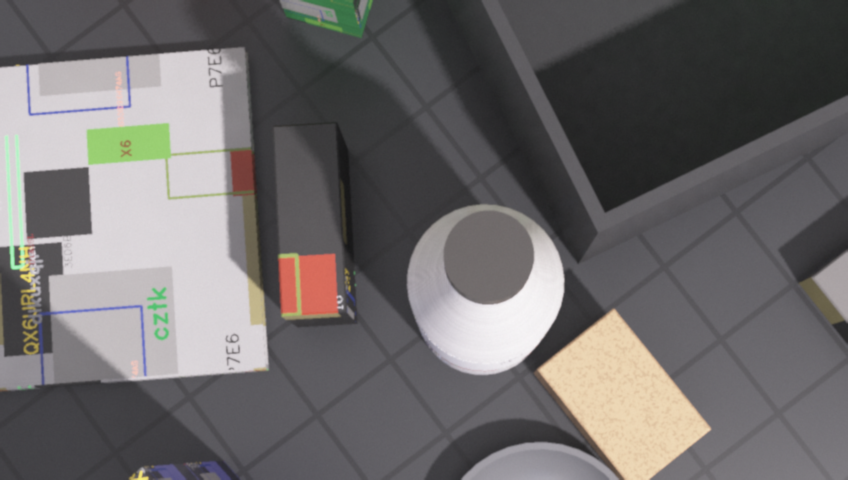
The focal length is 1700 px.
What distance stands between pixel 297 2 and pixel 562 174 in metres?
0.158

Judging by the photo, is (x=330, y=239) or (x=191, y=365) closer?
(x=330, y=239)

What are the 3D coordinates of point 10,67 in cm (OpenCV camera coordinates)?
(-19.3, -8.1, 79.3)

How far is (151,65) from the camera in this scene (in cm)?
79.2

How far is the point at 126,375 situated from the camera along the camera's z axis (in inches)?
30.50

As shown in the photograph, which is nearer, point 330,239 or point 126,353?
point 330,239

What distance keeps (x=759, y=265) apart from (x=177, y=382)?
0.902 ft

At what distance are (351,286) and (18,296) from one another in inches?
6.14

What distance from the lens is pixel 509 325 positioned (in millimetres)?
620

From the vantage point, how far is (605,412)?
737 mm

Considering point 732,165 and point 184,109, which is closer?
point 732,165

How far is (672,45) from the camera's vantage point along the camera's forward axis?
796 mm

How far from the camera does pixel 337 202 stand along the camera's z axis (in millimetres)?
722

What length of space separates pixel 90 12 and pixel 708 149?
11.78 inches

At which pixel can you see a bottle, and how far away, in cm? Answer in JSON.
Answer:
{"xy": [484, 287], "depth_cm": 55.6}

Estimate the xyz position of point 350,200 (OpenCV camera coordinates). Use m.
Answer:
(-0.034, -0.018, 0.789)

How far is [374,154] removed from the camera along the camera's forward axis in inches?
31.35

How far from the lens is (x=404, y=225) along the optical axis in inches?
31.18
